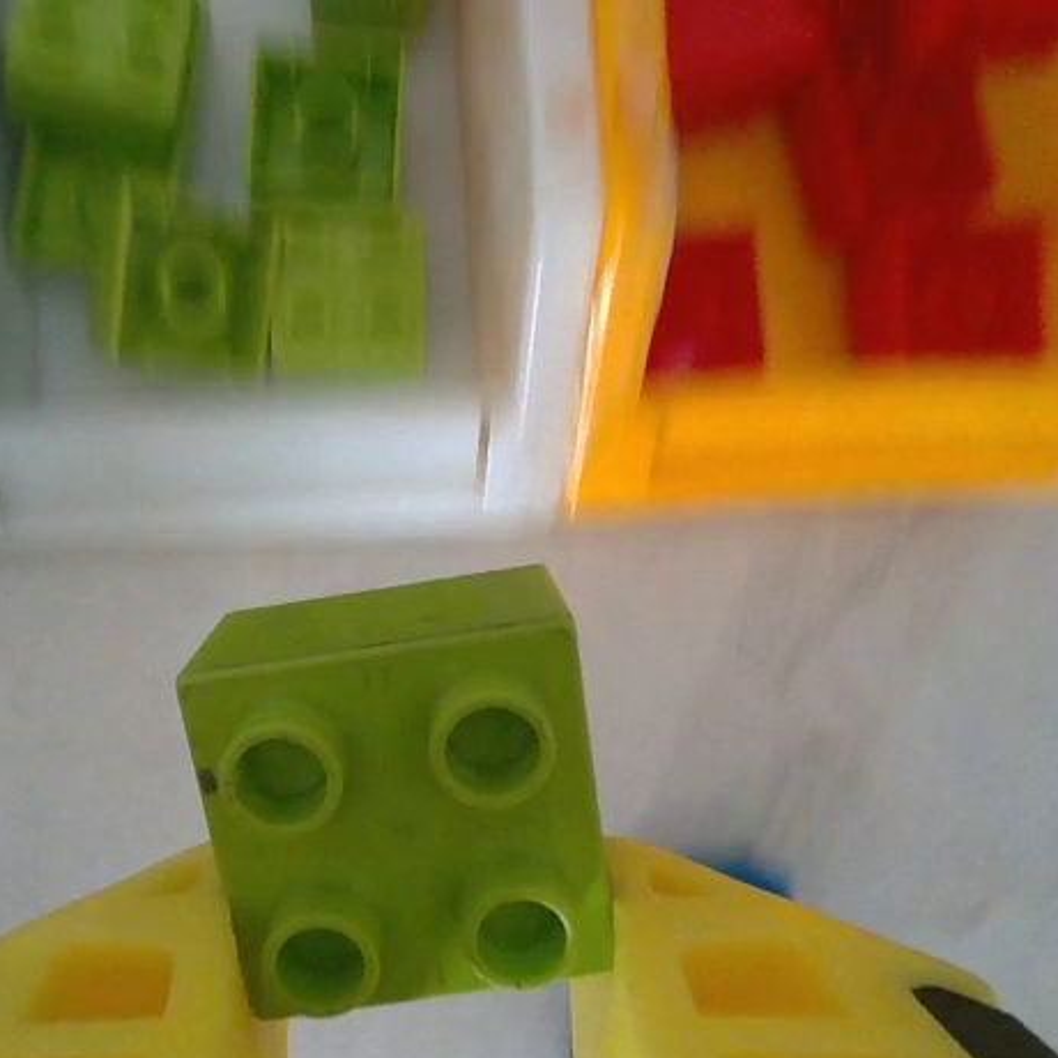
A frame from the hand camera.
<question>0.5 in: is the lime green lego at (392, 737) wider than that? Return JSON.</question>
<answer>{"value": true}</answer>
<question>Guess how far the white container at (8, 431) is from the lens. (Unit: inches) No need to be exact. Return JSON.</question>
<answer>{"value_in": 6}</answer>
